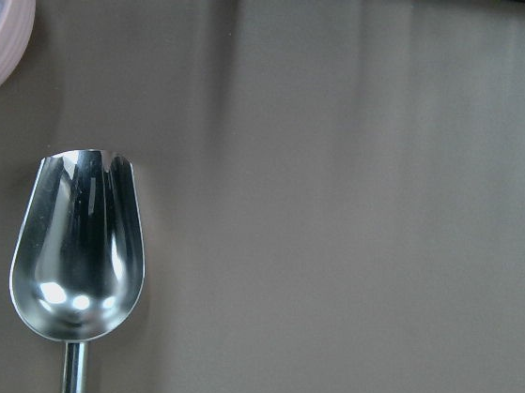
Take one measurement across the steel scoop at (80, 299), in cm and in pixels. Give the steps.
Physical size ≈ 9.0 cm
Edges: (9, 282), (129, 312)
Size in the image = √((129 - 9)² + (312 - 282)²) = 124 px
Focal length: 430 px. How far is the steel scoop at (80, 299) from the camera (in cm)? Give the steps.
Distance from the camera = focal length × physical size / size in the image = 430 × 9.0 / 124 = 31.2 cm
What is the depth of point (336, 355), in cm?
36.4
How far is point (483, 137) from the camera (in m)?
0.360
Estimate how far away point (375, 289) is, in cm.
36.3
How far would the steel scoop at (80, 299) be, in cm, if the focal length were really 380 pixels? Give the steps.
Distance from the camera = focal length × physical size / size in the image = 380 × 9.0 / 124 = 27.6 cm
